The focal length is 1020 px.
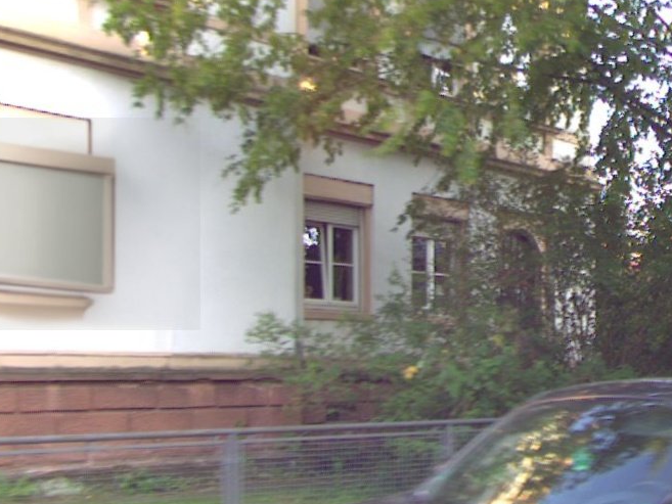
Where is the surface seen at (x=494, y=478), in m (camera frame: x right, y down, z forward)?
(0.64, 0.89, 4.02)

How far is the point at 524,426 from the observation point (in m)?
4.35

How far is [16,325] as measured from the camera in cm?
1161

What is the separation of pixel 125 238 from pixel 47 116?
182cm

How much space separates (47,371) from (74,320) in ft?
2.34

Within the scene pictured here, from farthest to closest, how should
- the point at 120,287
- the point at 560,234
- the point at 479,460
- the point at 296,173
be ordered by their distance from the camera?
the point at 296,173 → the point at 120,287 → the point at 560,234 → the point at 479,460

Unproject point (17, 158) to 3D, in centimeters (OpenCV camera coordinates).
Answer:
(-339, -94, 1190)

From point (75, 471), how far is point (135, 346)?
5.26ft

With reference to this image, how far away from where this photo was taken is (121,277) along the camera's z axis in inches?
496

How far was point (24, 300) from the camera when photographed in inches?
459

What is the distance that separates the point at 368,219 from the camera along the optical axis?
617 inches

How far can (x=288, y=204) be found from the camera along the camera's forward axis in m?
13.9

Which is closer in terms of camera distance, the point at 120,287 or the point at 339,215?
the point at 120,287

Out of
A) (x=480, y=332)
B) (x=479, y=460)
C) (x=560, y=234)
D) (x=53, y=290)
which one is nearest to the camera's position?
(x=479, y=460)

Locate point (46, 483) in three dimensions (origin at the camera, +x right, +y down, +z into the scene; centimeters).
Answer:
(-305, 240, 1133)

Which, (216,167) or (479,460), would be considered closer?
(479,460)

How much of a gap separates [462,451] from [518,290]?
9.91 metres

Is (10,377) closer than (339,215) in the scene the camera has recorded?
Yes

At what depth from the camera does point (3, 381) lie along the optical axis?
36.8 ft

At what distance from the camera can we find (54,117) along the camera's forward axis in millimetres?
12077

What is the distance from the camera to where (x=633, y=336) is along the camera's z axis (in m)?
12.4

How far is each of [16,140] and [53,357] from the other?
2306 millimetres

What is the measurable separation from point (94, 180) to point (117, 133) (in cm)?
59
